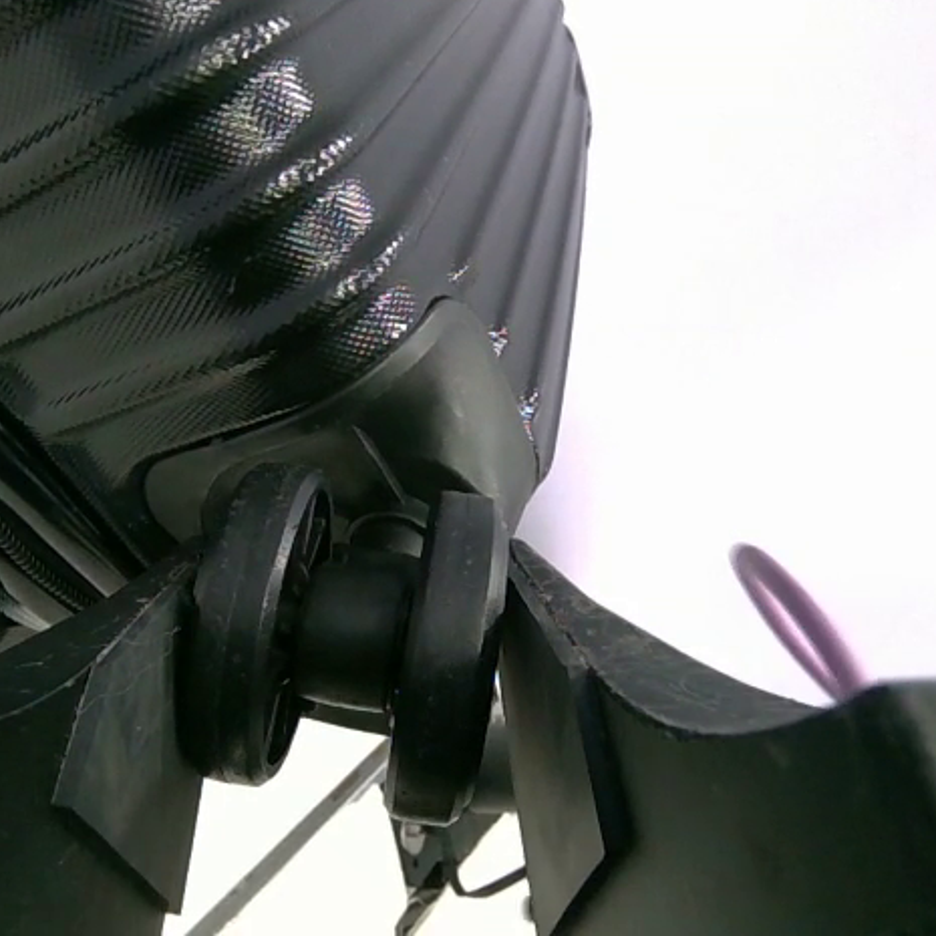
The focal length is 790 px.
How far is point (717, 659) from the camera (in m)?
0.77
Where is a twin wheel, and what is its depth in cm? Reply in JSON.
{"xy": [256, 614], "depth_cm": 11.1}
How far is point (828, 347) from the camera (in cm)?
69.8
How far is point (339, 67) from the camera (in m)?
0.20
